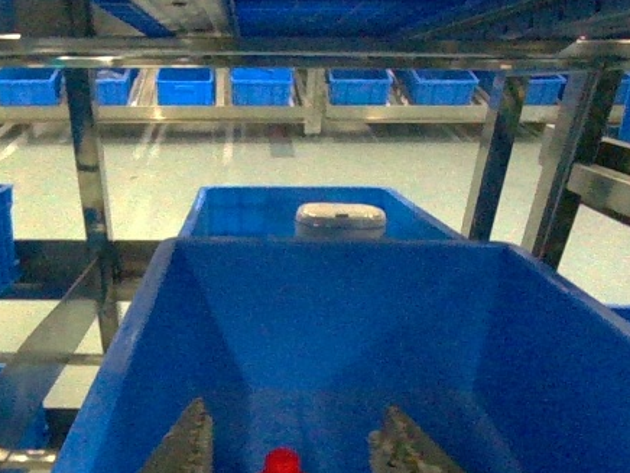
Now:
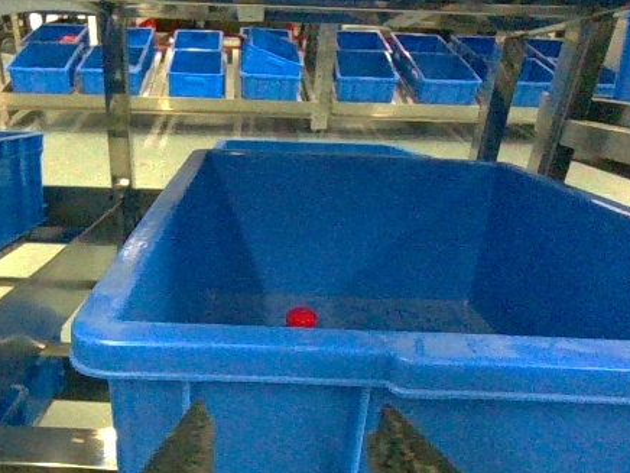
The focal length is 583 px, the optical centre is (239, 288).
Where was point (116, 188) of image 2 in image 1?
[92, 240]
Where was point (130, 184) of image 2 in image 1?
[107, 234]
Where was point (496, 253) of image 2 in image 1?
[501, 348]
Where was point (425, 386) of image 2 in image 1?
out of view
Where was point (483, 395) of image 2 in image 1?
out of view
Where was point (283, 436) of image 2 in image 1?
out of view
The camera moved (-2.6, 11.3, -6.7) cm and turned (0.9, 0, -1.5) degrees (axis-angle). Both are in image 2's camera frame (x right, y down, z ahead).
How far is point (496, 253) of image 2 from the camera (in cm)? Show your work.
Match in image 1: (501, 348)
Lens distortion: small
Without the rotation = (501, 348) rotated by (-0.9, 0, 1.5) degrees = (500, 364)
Shift in y = 364 − 253 = 111 px
Pixels from centre = 364 − 288 = 76 px
Depth = (focal length × move down − pixels from centre × move ahead) ÷ shift = (583 × 11.3 − 76 × (-6.7)) ÷ 111 = (6587.9 − (-509.2)) ÷ 111 = 7097.1 ÷ 111 = 63.9 cm
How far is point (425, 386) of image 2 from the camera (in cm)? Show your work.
Match in image 1: out of view, so can't triangulate
Depth ≈ 20.2 cm
